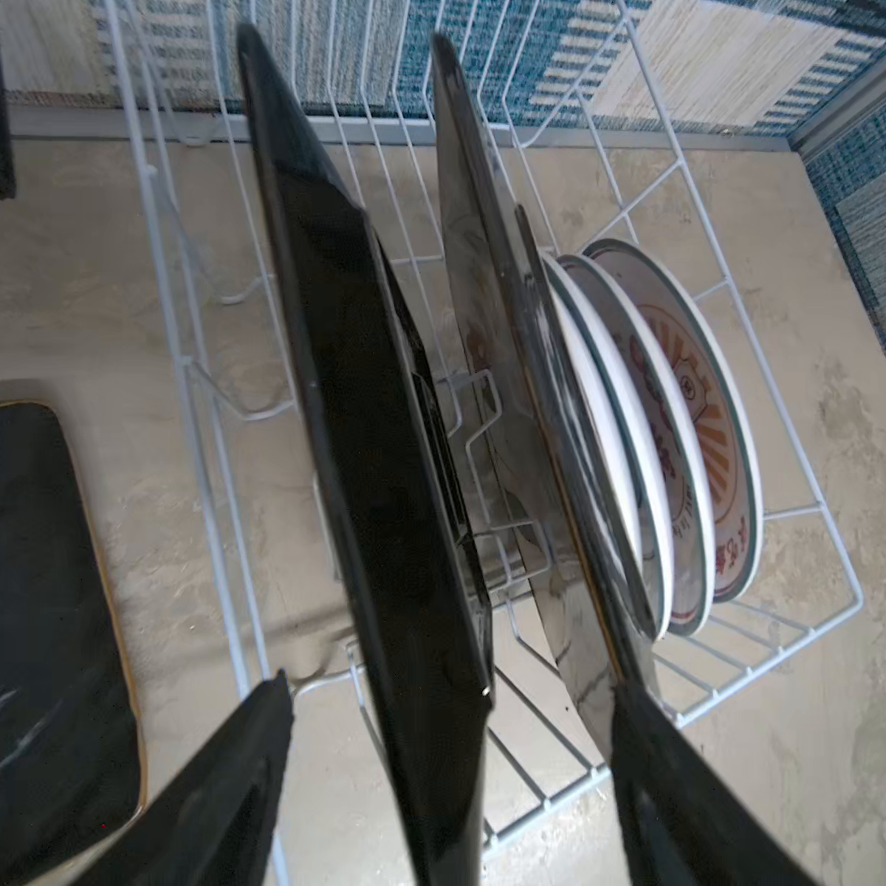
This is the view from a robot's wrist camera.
Could you tell me the side and height adjustment to line the gripper up with the plate at (666, 306)? Use a full sentence.

Getting the TCP in line with the plate at (666, 306) takes 9.6 cm to the right and 3.7 cm up.

The plate at (666, 306) — how far ahead of the fingertips along the approach axis? Use a full sentence.

Looking down the gripper's axis, the fingertips are behind the plate at (666, 306) by 14.9 cm.

